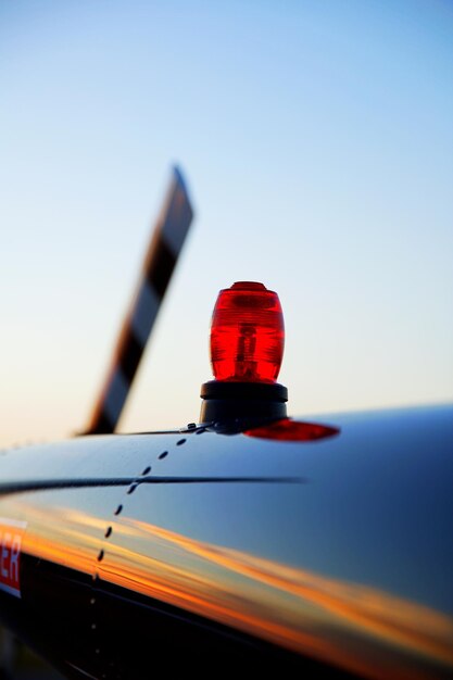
Estimate depth: the red plastic lens at (247,334). A rough figure will do.

5ft

For a 0.66ft opening, is the red plastic lens at (247,334) narrow enough? (yes/no)

yes

